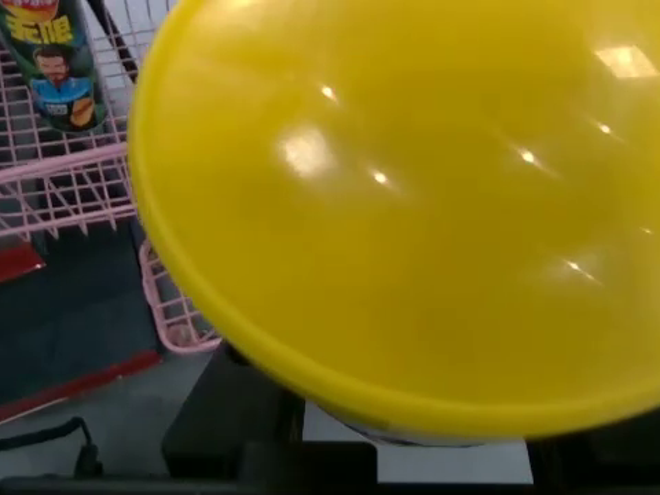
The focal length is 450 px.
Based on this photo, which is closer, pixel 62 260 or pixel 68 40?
pixel 68 40

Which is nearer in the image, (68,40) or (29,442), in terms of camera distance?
(68,40)

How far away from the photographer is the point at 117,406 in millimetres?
991

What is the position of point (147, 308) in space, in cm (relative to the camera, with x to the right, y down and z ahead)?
(-36.9, 12.5, 95.7)

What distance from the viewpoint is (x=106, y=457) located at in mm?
958

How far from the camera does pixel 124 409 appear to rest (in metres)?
0.989

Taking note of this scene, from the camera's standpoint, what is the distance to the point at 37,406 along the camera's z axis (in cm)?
93.2

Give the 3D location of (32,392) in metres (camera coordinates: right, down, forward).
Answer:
(-0.564, 0.276, 0.909)

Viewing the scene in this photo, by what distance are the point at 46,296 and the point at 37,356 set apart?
119mm

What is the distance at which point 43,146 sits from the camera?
52.6cm

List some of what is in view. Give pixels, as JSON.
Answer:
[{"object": "can", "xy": [450, 193]}]

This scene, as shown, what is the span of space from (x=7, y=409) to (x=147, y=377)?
0.796ft

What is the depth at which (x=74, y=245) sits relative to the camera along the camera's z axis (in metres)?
0.991

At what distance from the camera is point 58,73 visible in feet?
1.496

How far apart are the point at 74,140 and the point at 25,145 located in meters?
0.046

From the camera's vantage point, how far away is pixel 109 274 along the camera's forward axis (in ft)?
3.213

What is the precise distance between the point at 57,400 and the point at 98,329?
0.525 feet

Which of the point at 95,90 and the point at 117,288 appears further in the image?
the point at 117,288
